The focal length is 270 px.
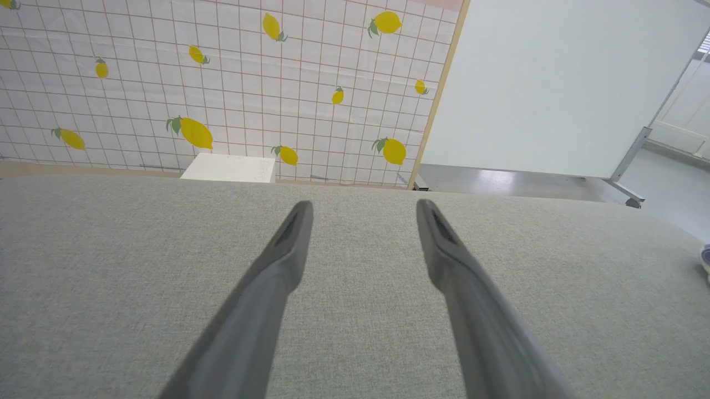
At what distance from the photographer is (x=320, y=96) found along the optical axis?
0.753 metres

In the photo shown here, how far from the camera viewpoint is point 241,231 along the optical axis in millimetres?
257

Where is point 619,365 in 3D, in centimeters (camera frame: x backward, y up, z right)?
(-19.2, -13.6, 20.4)

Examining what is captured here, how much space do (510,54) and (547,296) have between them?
949 mm

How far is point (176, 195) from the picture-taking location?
29.5 cm

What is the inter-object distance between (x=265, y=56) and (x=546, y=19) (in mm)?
907

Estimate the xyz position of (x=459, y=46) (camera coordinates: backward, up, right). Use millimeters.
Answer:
(-873, 470, 344)

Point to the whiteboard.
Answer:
(554, 83)

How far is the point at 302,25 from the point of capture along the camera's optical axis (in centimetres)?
65.2

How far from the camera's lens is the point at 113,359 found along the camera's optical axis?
150 mm

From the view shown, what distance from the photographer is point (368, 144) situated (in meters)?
0.854

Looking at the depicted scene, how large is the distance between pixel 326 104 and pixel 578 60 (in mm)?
951

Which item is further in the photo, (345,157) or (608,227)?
(345,157)

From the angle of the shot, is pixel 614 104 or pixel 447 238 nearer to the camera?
pixel 447 238

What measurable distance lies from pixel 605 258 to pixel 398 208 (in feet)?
0.826

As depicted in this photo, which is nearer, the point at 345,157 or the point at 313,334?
the point at 313,334

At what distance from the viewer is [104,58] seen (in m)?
0.628

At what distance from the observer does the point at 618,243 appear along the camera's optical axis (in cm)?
34.5
